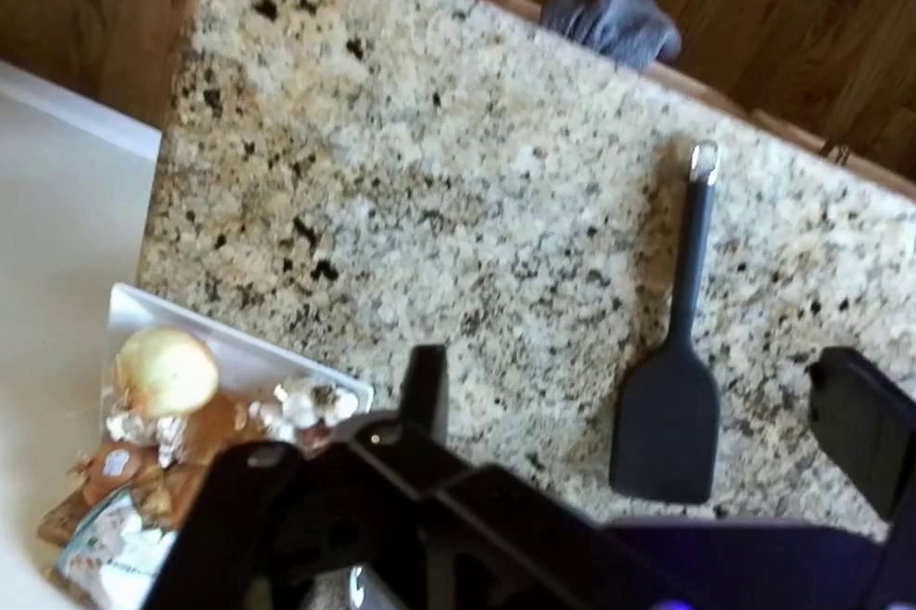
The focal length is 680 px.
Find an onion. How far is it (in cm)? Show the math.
Location: (167, 370)
Opposite edges: (161, 327), (168, 415)
Size in pixels = √((168 - 161)² + (415 - 327)²) = 88 px
Real size ≈ 8.3 cm
Distance = focal length · real size / size in pixels = 680 · 8.3 / 88 = 64.1 cm
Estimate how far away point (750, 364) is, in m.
0.60
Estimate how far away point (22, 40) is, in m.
1.57
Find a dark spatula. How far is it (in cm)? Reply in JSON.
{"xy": [669, 427], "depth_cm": 62.3}
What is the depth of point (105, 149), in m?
1.44
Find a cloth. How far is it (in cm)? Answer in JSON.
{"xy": [619, 25], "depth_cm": 63.5}
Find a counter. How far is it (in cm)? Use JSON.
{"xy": [484, 262], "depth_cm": 60.8}
